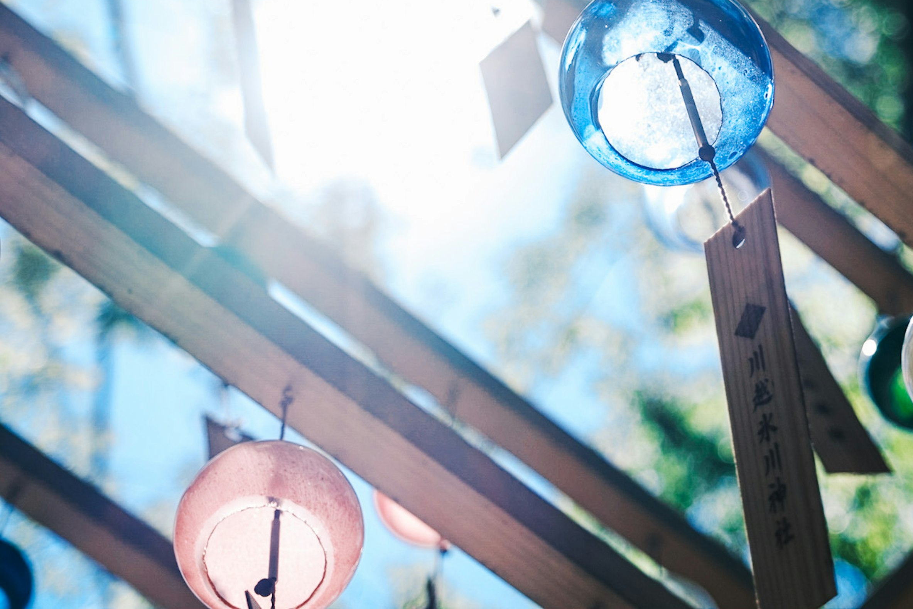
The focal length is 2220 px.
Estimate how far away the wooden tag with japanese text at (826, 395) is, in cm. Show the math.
Edges: (791, 309), (887, 473)
Real span: about 9.5 cm
Span in pixels = sqrt((887 - 791)^2 + (473 - 309)^2) = 190 px
Distance from the camera = focal length * real span / span in pixels = 2220 * 9.5 / 190 = 111.0 cm
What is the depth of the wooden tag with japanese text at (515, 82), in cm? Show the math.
Edges: (530, 22), (500, 158)
Real span: about 6.6 cm
Span in pixels = sqrt((530 - 500)^2 + (158 - 22)^2) = 139 px
Distance from the camera = focal length * real span / span in pixels = 2220 * 6.6 / 139 = 105.4 cm
